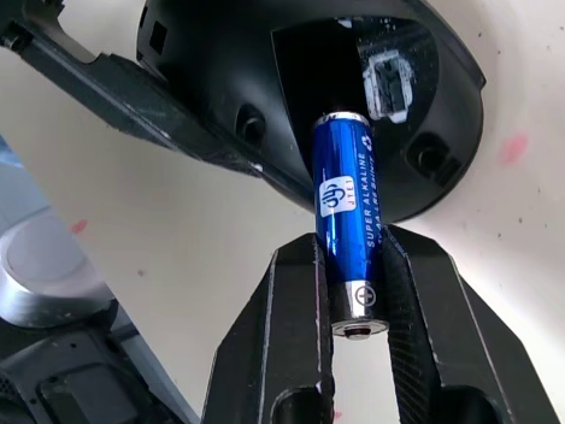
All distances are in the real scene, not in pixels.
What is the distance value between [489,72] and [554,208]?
0.041 meters

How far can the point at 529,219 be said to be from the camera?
123 mm

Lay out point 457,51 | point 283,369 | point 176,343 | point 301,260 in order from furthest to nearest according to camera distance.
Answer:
point 176,343
point 457,51
point 301,260
point 283,369

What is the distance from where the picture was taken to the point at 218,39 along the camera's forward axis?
0.123 meters

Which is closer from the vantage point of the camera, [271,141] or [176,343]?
[271,141]

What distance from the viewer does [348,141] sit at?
107mm

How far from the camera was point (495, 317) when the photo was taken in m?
0.066

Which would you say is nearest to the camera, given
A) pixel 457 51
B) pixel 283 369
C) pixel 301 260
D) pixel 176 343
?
pixel 283 369

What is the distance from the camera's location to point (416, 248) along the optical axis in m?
0.083

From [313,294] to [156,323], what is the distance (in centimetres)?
12.1

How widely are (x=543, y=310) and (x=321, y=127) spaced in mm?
77

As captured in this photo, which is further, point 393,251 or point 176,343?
point 176,343

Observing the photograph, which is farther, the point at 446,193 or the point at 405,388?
the point at 446,193

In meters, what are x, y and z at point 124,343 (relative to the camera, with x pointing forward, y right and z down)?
(0.361, -0.120, 0.100)

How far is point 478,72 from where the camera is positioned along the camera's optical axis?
118mm

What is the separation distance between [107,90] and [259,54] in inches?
1.57

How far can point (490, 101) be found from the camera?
12.7 cm

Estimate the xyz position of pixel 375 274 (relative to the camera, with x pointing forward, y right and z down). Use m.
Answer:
(0.090, 0.018, 0.012)

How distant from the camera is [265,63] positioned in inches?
4.63

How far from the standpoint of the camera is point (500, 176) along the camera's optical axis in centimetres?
12.6

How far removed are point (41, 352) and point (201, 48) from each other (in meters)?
0.282

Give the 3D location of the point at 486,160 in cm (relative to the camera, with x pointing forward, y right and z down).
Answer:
(12.7, 5.6, -1.4)

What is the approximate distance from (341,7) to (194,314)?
0.113 metres
